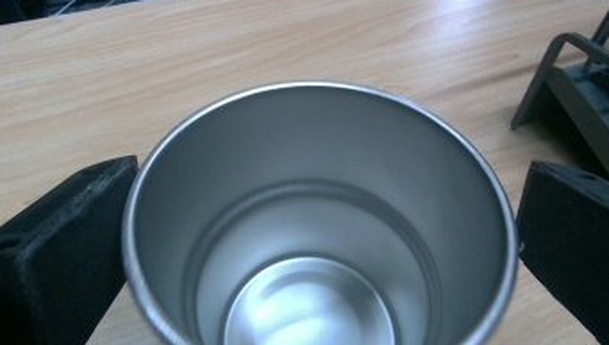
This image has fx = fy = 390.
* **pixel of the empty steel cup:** [317, 242]
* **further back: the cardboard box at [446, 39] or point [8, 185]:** not found
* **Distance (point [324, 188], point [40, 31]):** 293mm
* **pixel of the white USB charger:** not in this picture
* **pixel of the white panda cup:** not in this picture
